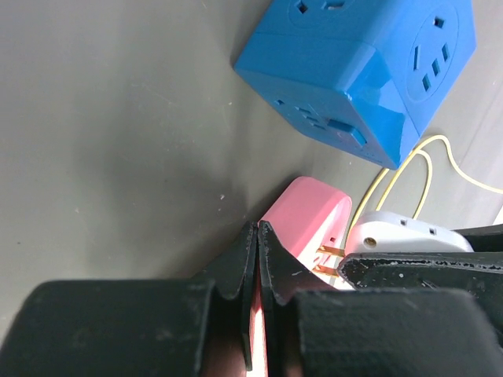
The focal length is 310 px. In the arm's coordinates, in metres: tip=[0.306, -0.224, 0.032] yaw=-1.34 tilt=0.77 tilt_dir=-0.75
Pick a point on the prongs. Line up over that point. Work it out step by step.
Prongs: pixel (327, 271)
Where the gripper would land: (237, 214)
Offset right in the picture ≈ 0.033 m
Offset up in the picture ≈ -0.033 m
Picture right, in the arm's axes = (cos(yaw), sin(yaw)) = (cos(-1.34), sin(-1.34)) = (0.229, -0.973)
Picture up, in the arm's axes = (-sin(yaw), cos(yaw)) = (0.973, 0.229)
Move = offset right × picture right + offset up × picture up = 0.033 × (0.229, -0.973) + (-0.033) × (0.973, 0.229) = (-0.025, -0.040) m
Goal = tip + move = (0.306, -0.224) + (-0.025, -0.040) = (0.281, -0.264) m
Distance to move = √((-0.025)² + (-0.040)²) = 0.047 m
Lined up already (within 0.02 m)? 0.047 ≥ 0.02, so no
